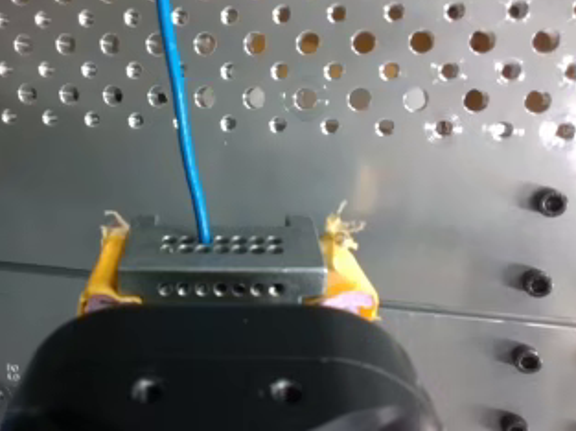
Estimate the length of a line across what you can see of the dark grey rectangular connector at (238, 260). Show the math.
Actual size ≈ 4.2 cm
Opposite edges: (122, 260), (322, 260)
Size in the image = 322 - 122 = 200 px
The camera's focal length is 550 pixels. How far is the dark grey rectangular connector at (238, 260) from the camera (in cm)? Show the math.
Depth = focal length × actual size / size in the image = 550 × 4.2 / 200 = 11.6 cm
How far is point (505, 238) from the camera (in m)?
0.204
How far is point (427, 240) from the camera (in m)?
0.212
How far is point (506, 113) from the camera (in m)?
0.195
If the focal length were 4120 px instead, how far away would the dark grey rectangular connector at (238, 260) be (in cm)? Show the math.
Depth = focal length × actual size / size in the image = 4120 × 4.2 / 200 = 86.5 cm
